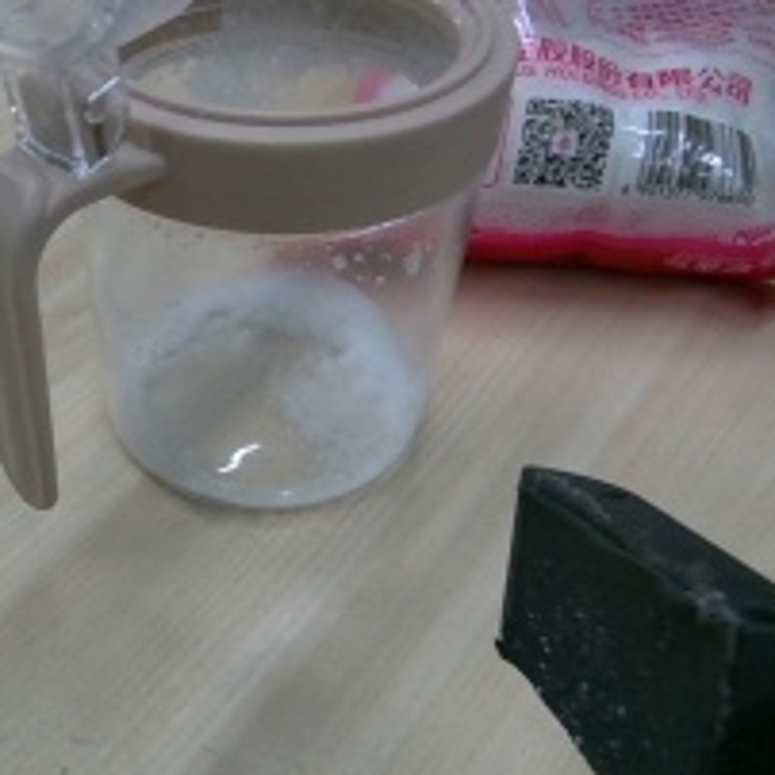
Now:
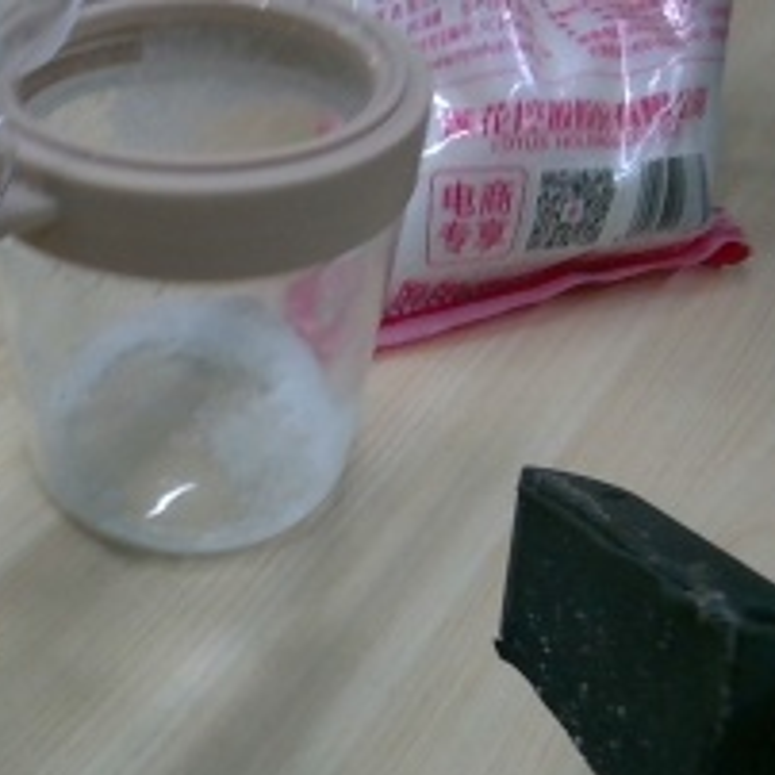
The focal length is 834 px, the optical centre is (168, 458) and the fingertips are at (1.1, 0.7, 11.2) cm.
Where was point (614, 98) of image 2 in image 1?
[688, 70]
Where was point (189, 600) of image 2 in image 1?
[274, 551]
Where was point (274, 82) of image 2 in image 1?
[351, 46]
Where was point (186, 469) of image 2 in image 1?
[259, 429]
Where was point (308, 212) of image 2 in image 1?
[397, 165]
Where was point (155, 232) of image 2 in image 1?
[256, 185]
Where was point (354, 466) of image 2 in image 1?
[427, 424]
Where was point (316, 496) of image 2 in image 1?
[391, 453]
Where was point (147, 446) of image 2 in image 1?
[221, 408]
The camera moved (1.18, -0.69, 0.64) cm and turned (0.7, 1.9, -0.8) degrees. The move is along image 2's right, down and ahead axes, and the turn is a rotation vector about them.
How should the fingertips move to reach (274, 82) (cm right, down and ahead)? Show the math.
Match in image 1: (351, 46)
Lens distortion: small
With the camera's turn undone = (351, 46) rotated by (-0.7, -1.9, 0.8) degrees = (327, 64)
Disparity in x = 327 - 274 = 53 px
Pixels from centre = 327 - 168 = 159 px
Depth = (focal length * move right - pixels from centre * move ahead) / disparity = (834 * 1.18 - 159 * 0.64) / 53 = (984.12 - 101.76) / 53 = 882.36 / 53 = 16.6 cm
Right of the camera = (x - centre x) * depth / focal length = (274 - 168) * 16.6 / 834 = 2.1 cm
Down from the camera = (y - centre y) * depth / focal length = (82 - 458) * 16.6 / 834 = -7.5 cm
Offset = (right, down, depth) - fingertips = (2.1, -7.5, 16.6) - (1.1, 0.7, 11.2) = (1.0, -8.2, 5.4) cm
Between the fingers? no
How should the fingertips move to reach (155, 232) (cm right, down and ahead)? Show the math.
Match in image 1: (256, 185)
Lens distortion: small
With the camera's turn undone = (256, 185) rotated by (-0.7, -1.9, 0.8) degrees = (232, 198)
Disparity in x = 232 - 155 = 77 px
Pixels from centre = 232 - 168 = 64 px
Depth = (focal length * move right - pixels from centre * move ahead) / disparity = (834 * 1.18 - 64 * 0.64) / 77 = (984.12 - 40.96) / 77 = 943.16 / 77 = 12.2 cm
Right of the camera = (x - centre x) * depth / focal length = (155 - 168) * 12.2 / 834 = -0.2 cm
Down from the camera = (y - centre y) * depth / focal length = (232 - 458) * 12.2 / 834 = -3.3 cm
Offset = (right, down, depth) - fingertips = (-0.2, -3.3, 12.2) - (1.1, 0.7, 11.2) = (-1.3, -4.0, 1.0) cm
Between the fingers? no
